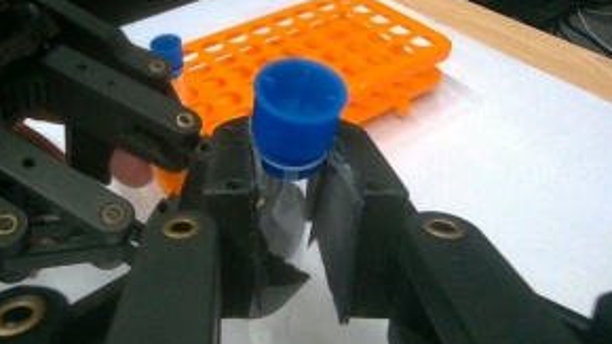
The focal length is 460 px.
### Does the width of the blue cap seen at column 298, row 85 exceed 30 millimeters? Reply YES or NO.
NO

